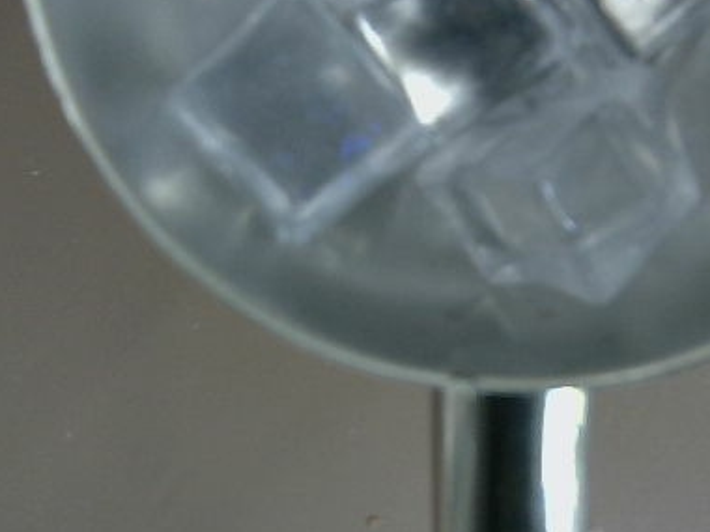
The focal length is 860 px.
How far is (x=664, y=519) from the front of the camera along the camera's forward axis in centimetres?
30.3

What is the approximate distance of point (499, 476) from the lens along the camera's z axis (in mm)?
106

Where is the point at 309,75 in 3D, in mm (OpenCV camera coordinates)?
(-7, -31, 143)

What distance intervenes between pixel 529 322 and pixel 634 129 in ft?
0.122

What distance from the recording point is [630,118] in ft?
0.436

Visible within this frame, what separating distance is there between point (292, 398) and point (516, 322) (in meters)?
0.195

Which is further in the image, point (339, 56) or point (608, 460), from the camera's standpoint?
point (608, 460)

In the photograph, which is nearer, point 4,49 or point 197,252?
point 197,252

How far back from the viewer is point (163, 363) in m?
0.305

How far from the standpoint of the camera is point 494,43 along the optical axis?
0.139m

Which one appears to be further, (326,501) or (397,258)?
(326,501)

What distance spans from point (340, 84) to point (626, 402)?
20.1cm

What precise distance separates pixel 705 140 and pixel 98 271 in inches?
8.77

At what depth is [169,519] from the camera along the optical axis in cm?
31.1

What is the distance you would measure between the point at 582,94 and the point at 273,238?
53 millimetres

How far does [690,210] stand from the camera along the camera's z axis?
0.421 feet

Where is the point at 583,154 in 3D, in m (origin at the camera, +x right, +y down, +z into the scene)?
(0.035, -0.017, 0.131)

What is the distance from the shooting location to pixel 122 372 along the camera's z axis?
30.6cm

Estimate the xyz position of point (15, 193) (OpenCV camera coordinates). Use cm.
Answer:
(-11.4, -2.4, 30.1)

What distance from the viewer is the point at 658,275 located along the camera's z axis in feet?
0.406
